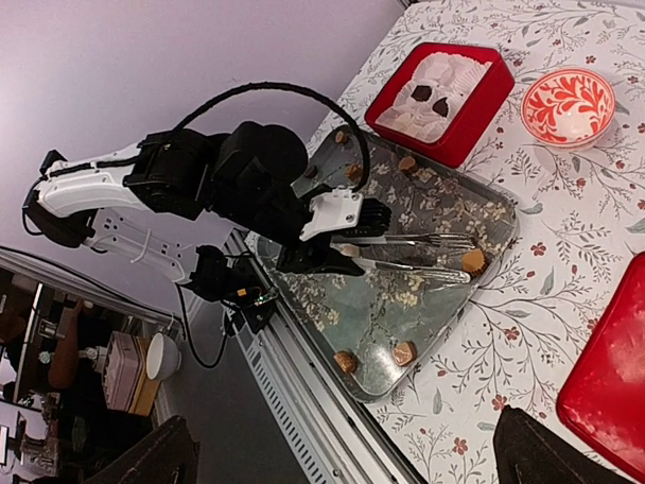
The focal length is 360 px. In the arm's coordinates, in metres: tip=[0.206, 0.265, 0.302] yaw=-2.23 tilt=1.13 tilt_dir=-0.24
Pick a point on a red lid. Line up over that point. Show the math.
Red lid: pixel (619, 397)
Spot straight below the gripper: (546, 422)
Offset right in the image: about 0.074 m
Offset up in the image: about 0.006 m
Image right, in the arm's axes = (cos(yaw), sin(yaw)) = (cos(-2.23), sin(-2.23)) = (-0.612, -0.790)
Image up, in the arm's axes = (-sin(yaw), cos(yaw)) = (0.790, -0.612)
Move = offset right * image right + offset up * image up = 0.074 * (-0.612, -0.790) + 0.006 * (0.790, -0.612) = (-0.041, -0.062) m
Goal = tip + move = (0.206, 0.265) + (-0.041, -0.062) = (0.165, 0.203) m
Distance to move = sqrt((-0.041)^2 + (-0.062)^2) = 0.074 m
Lined up before moving (within 0.02 m)? 0.074 >= 0.02, so no
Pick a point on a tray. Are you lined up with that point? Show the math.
Tray: pixel (362, 315)
Spot straight below the gripper: (546, 422)
Offset right in the image: about -0.213 m
Offset up in the image: about 0.173 m
Image right, in the arm's axes = (cos(yaw), sin(yaw)) = (cos(-2.23), sin(-2.23)) = (-0.612, -0.790)
Image up, in the arm's axes = (-sin(yaw), cos(yaw)) = (0.790, -0.612)
Move = offset right * image right + offset up * image up = -0.213 * (-0.612, -0.790) + 0.173 * (0.790, -0.612) = (0.267, 0.062) m
Goal = tip + move = (0.206, 0.265) + (0.267, 0.062) = (0.473, 0.327) m
Distance to move = sqrt(0.267^2 + 0.062^2) = 0.274 m
Lined up (within 0.02 m)? 0.274 >= 0.02, so no
